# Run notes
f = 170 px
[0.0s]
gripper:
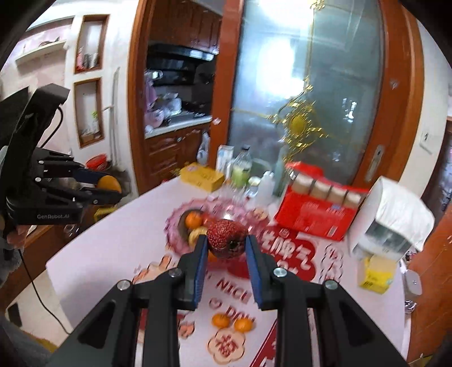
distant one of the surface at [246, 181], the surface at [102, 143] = surface at [102, 143]
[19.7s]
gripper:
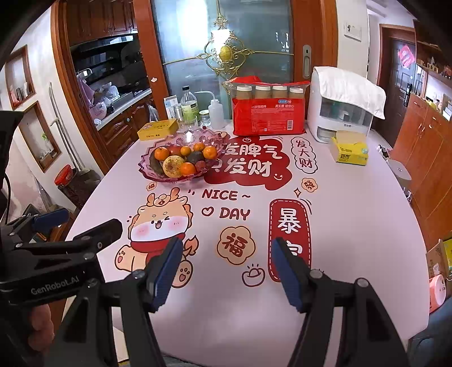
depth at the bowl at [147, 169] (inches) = 19
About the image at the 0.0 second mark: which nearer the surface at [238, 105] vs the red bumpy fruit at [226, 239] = red bumpy fruit at [226, 239]
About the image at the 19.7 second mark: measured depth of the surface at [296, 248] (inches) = 13
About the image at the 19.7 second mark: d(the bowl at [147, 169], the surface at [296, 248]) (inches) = 18
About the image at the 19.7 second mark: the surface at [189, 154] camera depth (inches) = 20
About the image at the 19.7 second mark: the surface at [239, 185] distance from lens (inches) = 18
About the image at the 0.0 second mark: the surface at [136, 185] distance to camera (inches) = 56
